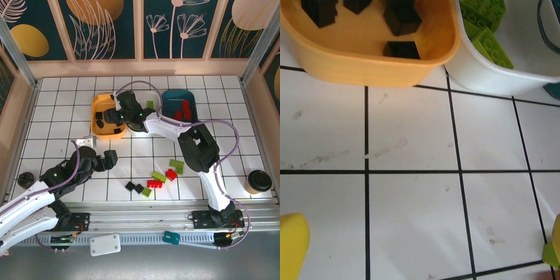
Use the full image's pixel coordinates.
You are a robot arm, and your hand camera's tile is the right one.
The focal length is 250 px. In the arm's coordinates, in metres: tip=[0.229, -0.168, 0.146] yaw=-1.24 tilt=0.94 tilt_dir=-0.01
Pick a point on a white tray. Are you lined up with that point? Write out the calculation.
White tray: at (509, 77)
Where the gripper would land, going straight down: (361, 233)
Error right in the picture ≈ 0.130 m
Error up in the picture ≈ 0.157 m
Picture right, in the arm's axes = (cos(yaw), sin(yaw)) = (cos(-1.24), sin(-1.24)) = (0.325, -0.946)
Picture up, in the arm's axes = (-sin(yaw), cos(yaw)) = (0.946, 0.325)
Move = error right × picture right + error up × picture up = 0.130 × (0.325, -0.946) + 0.157 × (0.946, 0.325) = (0.191, -0.072) m
Target = tip + move = (0.229, -0.168) + (0.191, -0.072) = (0.420, -0.240) m
Length of the move = √(0.191² + (-0.072)²) = 0.204 m
Lined up (within 0.02 m)? 0.204 ≥ 0.02, so no
